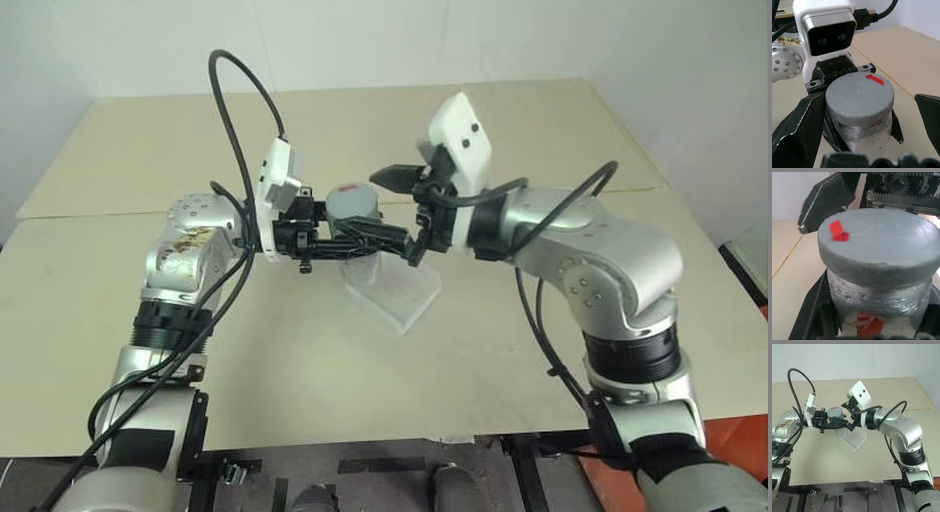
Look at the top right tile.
Let me know how far beyond the grey lid at <858, 93> pixel <908, 29> sits along the viewing direction. Use mm. No need to be exact. approximately 708 mm
Which of these two is further from the camera: pixel <780, 46>, pixel <813, 98>? pixel <780, 46>
Check whether the distance from the camera to pixel <840, 55> is below 67 mm. no
Looking from the camera, how much further away is pixel <866, 148> than pixel <779, 129>? Use mm. No need to be exact. approximately 39 mm
Report the depth value at pixel <855, 74>. Use mm. No need to be exact. approximately 113 mm
Estimate how far the grey lid at <858, 93> lies from pixel <908, 29> in the physical scene. Use mm. No need to be exact. approximately 839 mm
